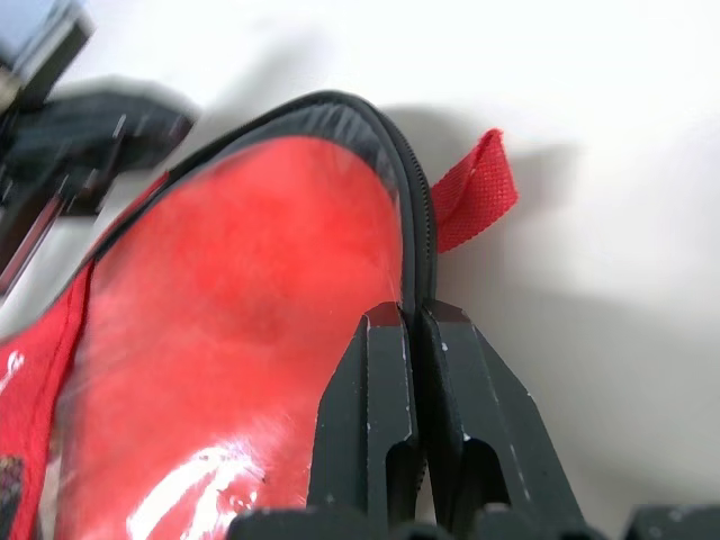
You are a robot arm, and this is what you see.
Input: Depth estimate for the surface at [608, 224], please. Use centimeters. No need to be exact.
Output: 12 centimeters
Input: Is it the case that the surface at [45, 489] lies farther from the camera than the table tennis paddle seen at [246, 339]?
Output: Yes
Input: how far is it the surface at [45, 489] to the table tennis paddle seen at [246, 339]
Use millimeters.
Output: 98 millimeters
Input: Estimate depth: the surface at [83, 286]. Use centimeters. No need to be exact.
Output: 20 centimeters
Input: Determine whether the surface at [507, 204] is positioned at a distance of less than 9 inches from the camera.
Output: Yes
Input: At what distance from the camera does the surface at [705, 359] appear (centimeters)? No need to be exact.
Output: 10 centimeters
